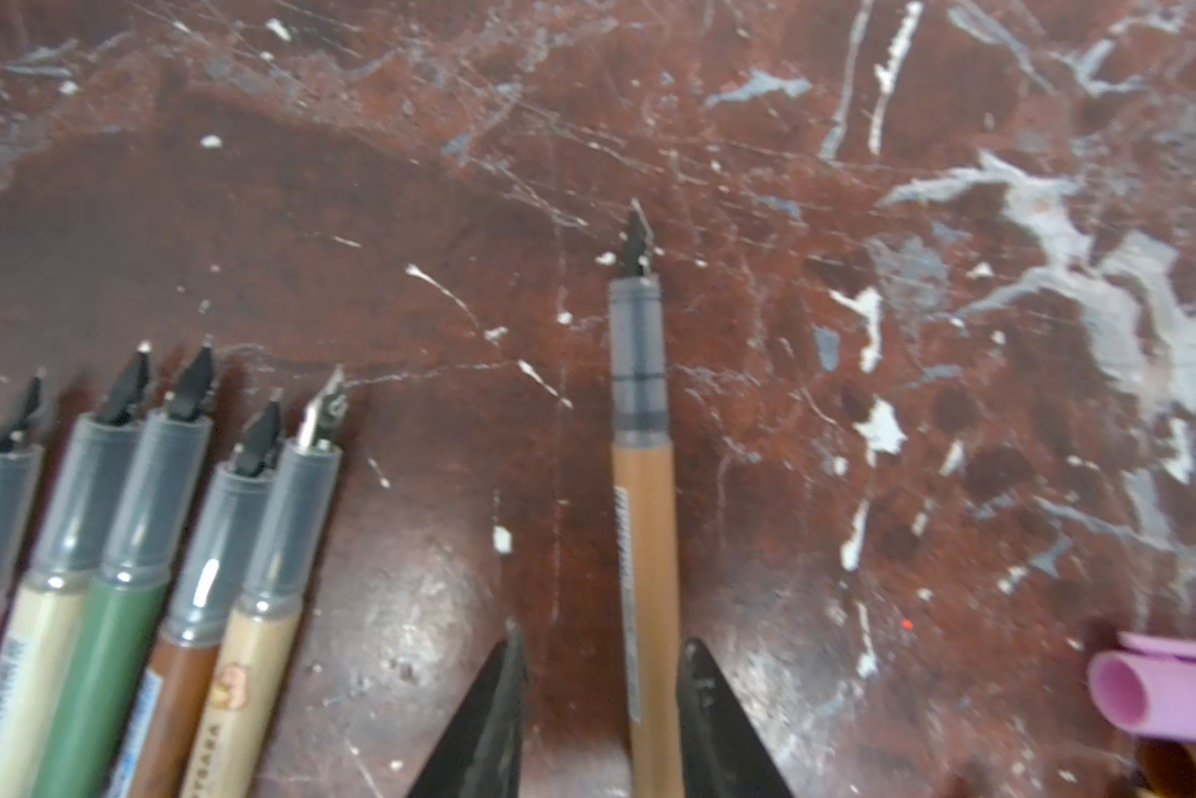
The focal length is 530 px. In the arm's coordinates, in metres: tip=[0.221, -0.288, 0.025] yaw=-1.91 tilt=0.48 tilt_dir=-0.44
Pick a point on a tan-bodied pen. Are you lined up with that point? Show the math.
Tan-bodied pen: pixel (640, 413)
Spot straight below the gripper: (589, 626)
Gap right in the picture: about 0.010 m
Gap up in the picture: about 0.043 m
Picture right, in the arm's axes = (cos(yaw), sin(yaw)) = (cos(-1.91), sin(-1.91)) = (-0.333, -0.943)
Picture up, in the arm's axes = (-sin(yaw), cos(yaw)) = (0.943, -0.333)
Move = gap right * picture right + gap up * picture up = 0.010 * (-0.333, -0.943) + 0.043 * (0.943, -0.333) = (0.037, -0.024) m
Goal = tip + move = (0.221, -0.288) + (0.037, -0.024) = (0.258, -0.312) m
Length of the move = sqrt(0.037^2 + (-0.024)^2) = 0.044 m
Lined up (within 0.02 m)? 0.044 >= 0.02, so no
